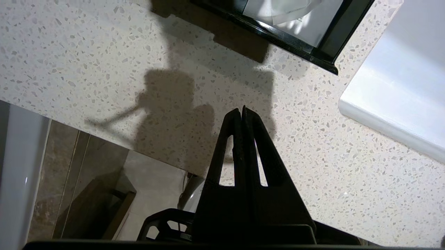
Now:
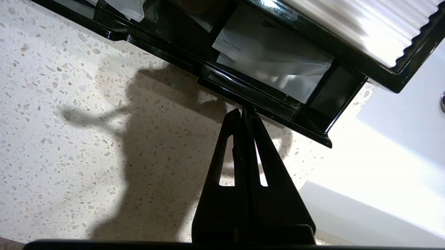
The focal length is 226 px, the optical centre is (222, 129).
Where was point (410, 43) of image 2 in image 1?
out of view
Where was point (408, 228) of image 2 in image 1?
out of view
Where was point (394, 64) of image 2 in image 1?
out of view
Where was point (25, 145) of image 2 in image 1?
[99, 15]
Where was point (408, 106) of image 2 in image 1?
out of view
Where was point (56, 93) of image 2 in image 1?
out of view
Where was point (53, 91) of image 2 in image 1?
out of view
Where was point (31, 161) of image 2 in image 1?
[102, 34]
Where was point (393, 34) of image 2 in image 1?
out of view
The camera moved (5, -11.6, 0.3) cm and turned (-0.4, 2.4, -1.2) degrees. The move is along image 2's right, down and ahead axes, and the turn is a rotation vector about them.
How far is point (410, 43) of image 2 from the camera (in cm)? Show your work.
Match in image 1: out of view, so can't triangulate
Depth ≈ 10.1 cm
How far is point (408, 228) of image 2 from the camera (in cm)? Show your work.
Match in image 1: out of view, so can't triangulate
Depth ≈ 40.2 cm
